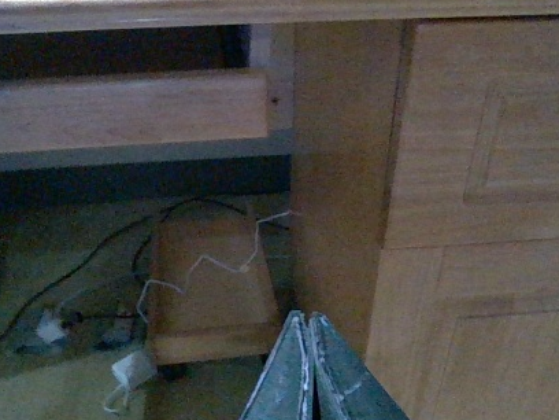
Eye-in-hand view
Could you estimate how far the surface at <407, 205> is from the camera?
1: 3.5 inches 2: 6.1 inches 3: 18.4 inches 4: 10.6 inches
Answer: 3
The surface at <345, 7> is how far from the camera?
1: 21.1 inches 2: 14.1 inches
Answer: 2
Tell me the distance from the camera to the surface at <259, 291>.
1: 43.4 inches 2: 29.3 inches
Answer: 1
Straight-line distance, the surface at <407, 205> to the surface at <162, 227>?
1: 68.3 inches 2: 36.4 inches
Answer: 2
